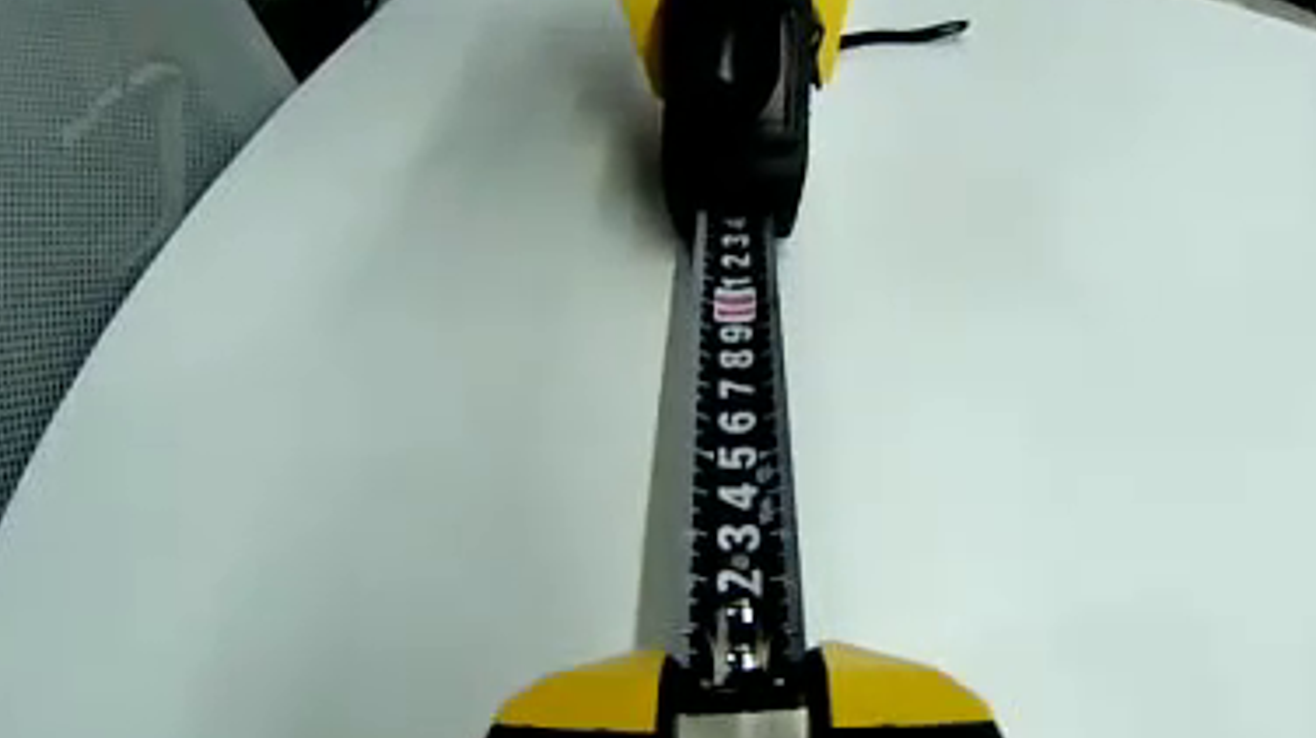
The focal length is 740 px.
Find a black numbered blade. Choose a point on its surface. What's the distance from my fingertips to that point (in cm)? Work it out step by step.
Where the fingertips would meet: at (775, 640), depth ≈ 12.5 cm
Black numbered blade: at (747, 592), depth ≈ 12.8 cm
Forward = object depth − fingertip depth = 12.8 − 12.5 = 0.3 cm
Right of the fingertips ≈ -0.5 cm
Down from the fingertips ≈ -0.9 cm
Total distance = √(forward² + right² + down²) = √(0.3² + (-0.5)² + (-0.9)²) = 1.1 cm
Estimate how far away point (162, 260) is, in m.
0.22
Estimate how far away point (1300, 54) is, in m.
0.49
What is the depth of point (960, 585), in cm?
15.7
